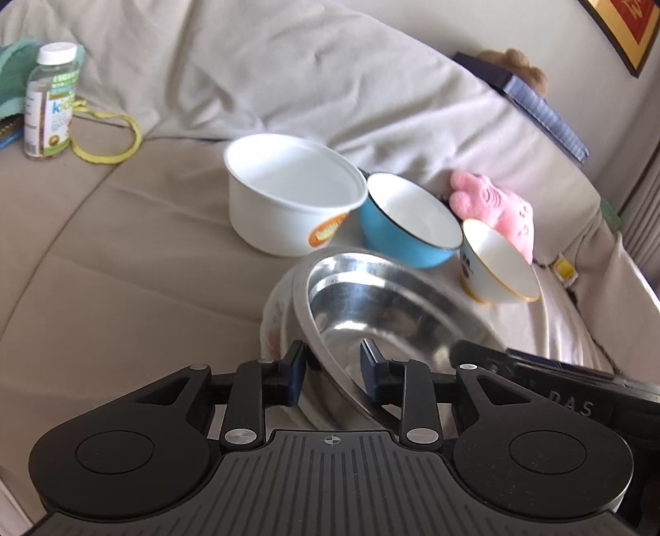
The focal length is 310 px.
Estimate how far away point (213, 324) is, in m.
0.234
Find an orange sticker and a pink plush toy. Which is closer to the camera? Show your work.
Orange sticker: at (324, 231), depth ≈ 28.9 cm
Pink plush toy: at (475, 198), depth ≈ 53.2 cm
Depths: 28.9 < 53.2
Closer to the camera: orange sticker
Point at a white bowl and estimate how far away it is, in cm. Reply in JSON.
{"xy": [294, 190], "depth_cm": 35.8}
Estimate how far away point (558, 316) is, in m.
0.506
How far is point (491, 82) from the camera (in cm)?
46.8
